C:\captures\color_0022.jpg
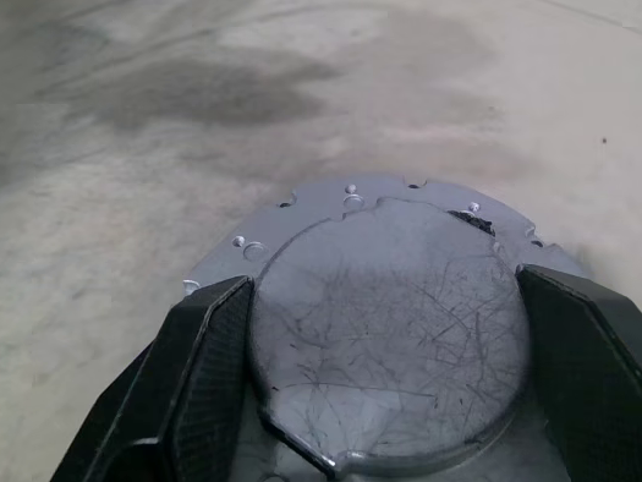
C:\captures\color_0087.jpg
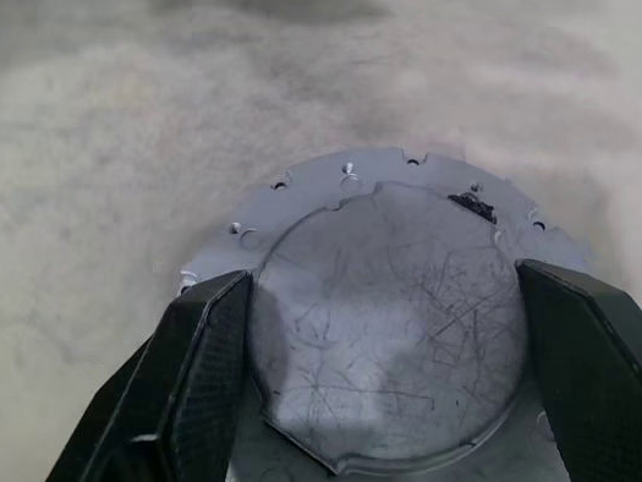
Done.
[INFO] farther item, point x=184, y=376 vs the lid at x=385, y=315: The lid at x=385, y=315.
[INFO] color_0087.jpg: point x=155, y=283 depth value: 13.5 centimeters.
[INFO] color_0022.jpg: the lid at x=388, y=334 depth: 9.5 centimeters.
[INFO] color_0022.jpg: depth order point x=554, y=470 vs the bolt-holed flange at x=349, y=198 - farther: The bolt-holed flange at x=349, y=198.
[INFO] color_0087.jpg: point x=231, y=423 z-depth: 8.5 centimeters.
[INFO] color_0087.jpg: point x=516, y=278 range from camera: 10.1 centimeters.
